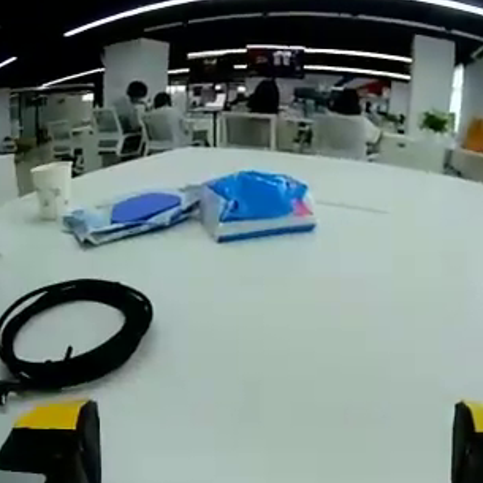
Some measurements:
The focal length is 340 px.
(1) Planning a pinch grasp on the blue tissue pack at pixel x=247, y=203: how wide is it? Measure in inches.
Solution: roughly 3.2 in
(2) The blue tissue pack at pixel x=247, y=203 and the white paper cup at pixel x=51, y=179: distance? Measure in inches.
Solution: Somewhere around 12.6 in.
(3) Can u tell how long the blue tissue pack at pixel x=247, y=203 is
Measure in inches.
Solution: around 5.9 in
